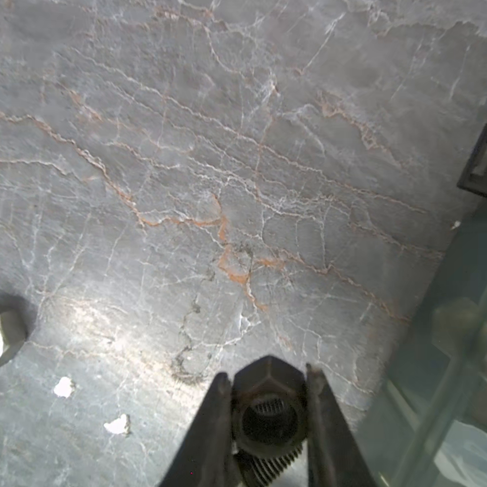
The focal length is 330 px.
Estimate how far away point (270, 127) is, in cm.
15.5
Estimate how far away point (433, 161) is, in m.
0.15
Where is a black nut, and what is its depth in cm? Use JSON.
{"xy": [268, 418], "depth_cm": 8.9}
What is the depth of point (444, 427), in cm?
11.2
